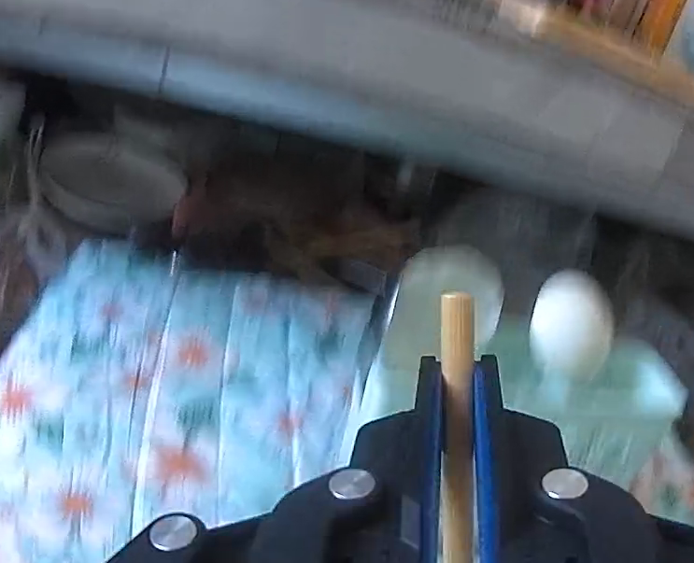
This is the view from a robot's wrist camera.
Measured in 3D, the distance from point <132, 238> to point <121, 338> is 130 mm.
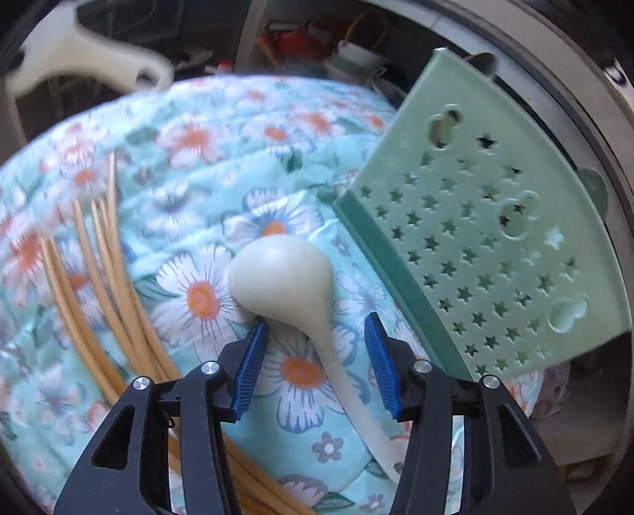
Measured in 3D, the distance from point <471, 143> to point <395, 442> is 180 mm.
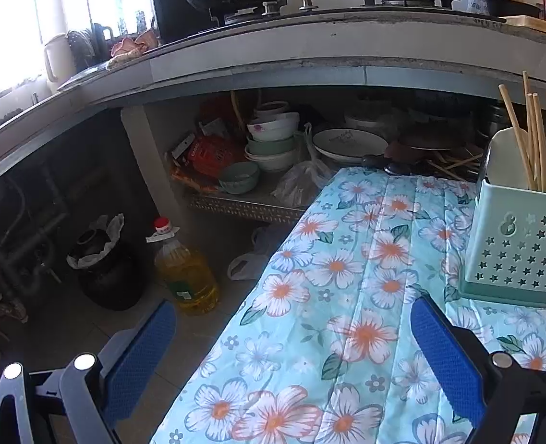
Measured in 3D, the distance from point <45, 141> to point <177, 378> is 817 mm.
